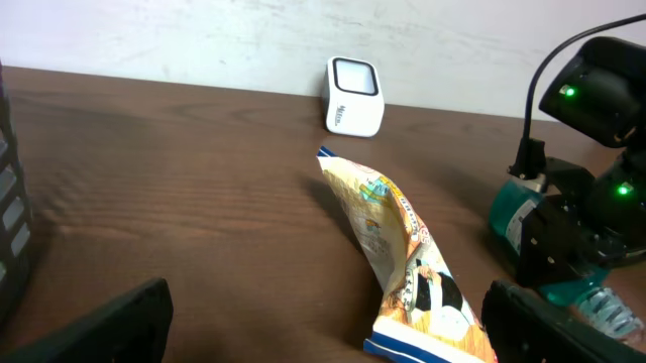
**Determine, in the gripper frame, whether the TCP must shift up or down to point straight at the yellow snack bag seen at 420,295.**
Down.

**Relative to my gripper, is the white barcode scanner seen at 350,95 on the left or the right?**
Right.

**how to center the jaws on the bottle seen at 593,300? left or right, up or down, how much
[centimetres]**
Right by 23.2 cm / down by 14.3 cm.

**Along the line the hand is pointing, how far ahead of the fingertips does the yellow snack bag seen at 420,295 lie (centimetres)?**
8.8 cm.

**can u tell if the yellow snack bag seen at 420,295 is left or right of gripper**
Right.

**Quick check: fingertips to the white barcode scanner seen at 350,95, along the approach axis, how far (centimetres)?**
42.6 cm.

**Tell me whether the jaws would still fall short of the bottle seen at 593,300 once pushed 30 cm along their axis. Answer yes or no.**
No.

